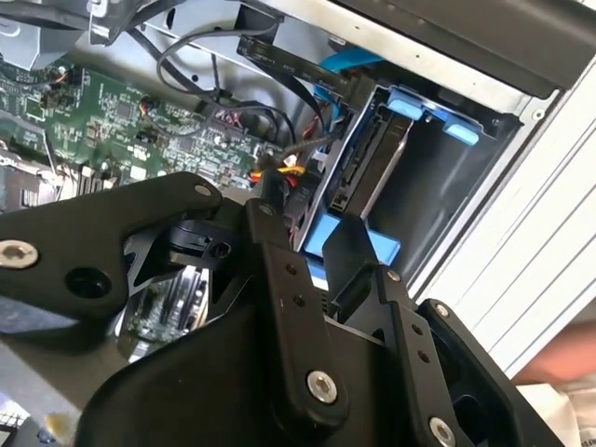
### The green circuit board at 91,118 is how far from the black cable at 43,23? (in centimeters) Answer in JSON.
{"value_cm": 11.5}

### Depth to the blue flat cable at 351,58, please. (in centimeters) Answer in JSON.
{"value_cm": 16.7}

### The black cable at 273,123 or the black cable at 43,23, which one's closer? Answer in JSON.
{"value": "black cable at 43,23"}

